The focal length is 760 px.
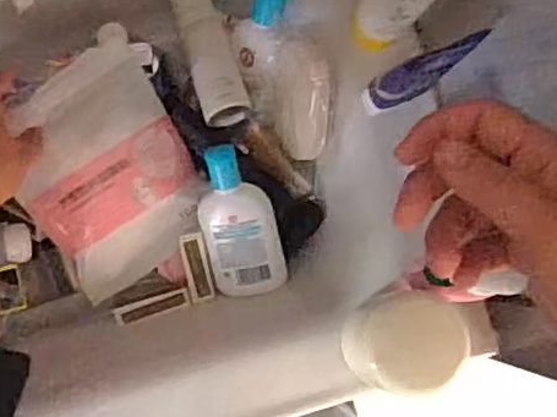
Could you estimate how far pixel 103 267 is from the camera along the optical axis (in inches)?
24.32

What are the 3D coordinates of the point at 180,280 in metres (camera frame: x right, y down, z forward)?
(-0.083, 0.061, 0.639)

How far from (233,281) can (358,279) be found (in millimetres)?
107

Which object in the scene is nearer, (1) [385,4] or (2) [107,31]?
(1) [385,4]

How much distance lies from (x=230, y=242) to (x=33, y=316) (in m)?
0.174

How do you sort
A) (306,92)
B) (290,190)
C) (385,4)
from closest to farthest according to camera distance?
(385,4), (306,92), (290,190)

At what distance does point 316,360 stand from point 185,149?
8.18 inches

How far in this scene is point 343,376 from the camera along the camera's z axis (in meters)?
0.583

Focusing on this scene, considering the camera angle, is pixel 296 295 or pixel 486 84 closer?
pixel 486 84

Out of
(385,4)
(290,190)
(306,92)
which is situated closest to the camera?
(385,4)

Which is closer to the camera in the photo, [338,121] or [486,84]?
[486,84]

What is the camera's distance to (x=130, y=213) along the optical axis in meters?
0.614

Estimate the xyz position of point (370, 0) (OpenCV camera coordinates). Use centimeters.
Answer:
(6.4, -14.4, 52.4)

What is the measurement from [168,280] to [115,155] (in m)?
0.114

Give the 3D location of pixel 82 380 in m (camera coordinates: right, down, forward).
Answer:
(-0.163, 0.143, 0.625)

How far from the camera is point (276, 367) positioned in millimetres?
609

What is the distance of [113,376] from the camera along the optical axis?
630mm

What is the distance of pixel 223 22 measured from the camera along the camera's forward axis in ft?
2.159

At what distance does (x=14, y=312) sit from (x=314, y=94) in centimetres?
30.1

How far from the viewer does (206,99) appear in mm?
635

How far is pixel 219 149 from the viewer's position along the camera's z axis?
60.5cm

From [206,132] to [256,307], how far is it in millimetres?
158

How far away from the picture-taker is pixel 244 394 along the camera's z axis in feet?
2.004
